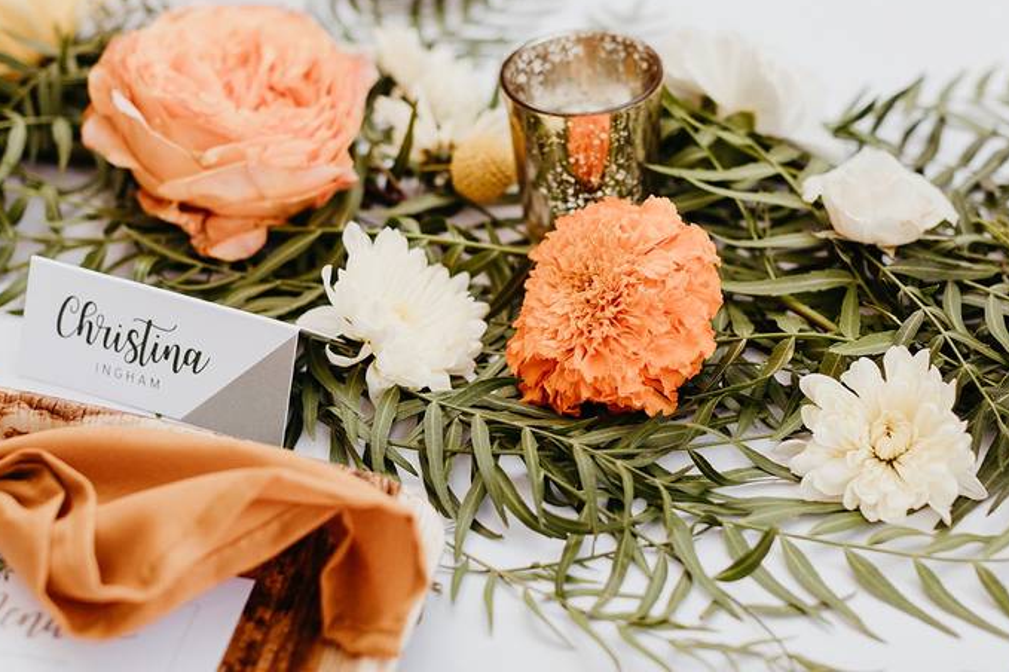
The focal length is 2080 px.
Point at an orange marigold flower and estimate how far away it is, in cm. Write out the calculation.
Position in the image: (617, 309)
Endpoints: (546, 403), (684, 220)
Size in the image = √((684 - 546)² + (403 - 220)²) = 229 px
True size ≈ 7.0 cm
Distance from the camera = focal length × true size / size in the image = 2080 × 7.0 / 229 = 63.6 cm
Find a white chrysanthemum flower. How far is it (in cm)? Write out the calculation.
Position in the image: (886, 439)
Endpoints: (800, 409), (987, 492)
Size in the image = √((987 - 800)² + (492 - 409)²) = 205 px
True size ≈ 6.2 cm
Distance from the camera = focal length × true size / size in the image = 2080 × 6.2 / 205 = 62.9 cm
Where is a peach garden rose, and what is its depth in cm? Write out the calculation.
Position in the image: (228, 121)
Endpoints: (88, 115), (358, 124)
Size in the image = √((358 - 88)² + (124 - 115)²) = 270 px
True size ≈ 9.3 cm
Distance from the camera = focal length × true size / size in the image = 2080 × 9.3 / 270 = 71.6 cm
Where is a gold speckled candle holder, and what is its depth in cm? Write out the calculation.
Position in the image: (581, 121)
Endpoints: (538, 238), (605, 31)
Size in the image = √((605 - 538)² + (238 - 31)²) = 218 px
True size ≈ 7.3 cm
Distance from the camera = focal length × true size / size in the image = 2080 × 7.3 / 218 = 69.7 cm
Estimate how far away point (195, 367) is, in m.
0.664
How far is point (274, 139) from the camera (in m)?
0.700
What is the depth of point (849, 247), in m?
0.693
